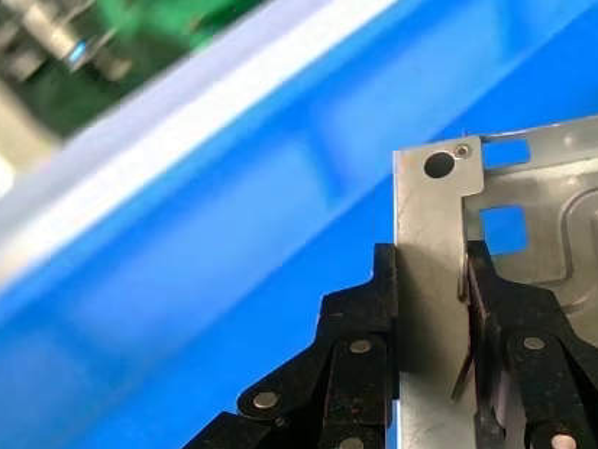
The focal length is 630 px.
What's the 3D distance the spot at pixel 16,333 to the spot at pixel 42,281 (metres)? Tell me briefly. ~0.024 meters
Need depth of the spot at pixel 294,333 from the camera. I need it in metres. Answer in a sentence. The depth is 0.305 meters.
How far is the blue bin located at 207,257 from where the picture was taken (metres)? Tell me briefly. Estimated at 0.306 meters.
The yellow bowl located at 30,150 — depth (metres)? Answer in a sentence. I don't see the yellow bowl anywhere in the frame.
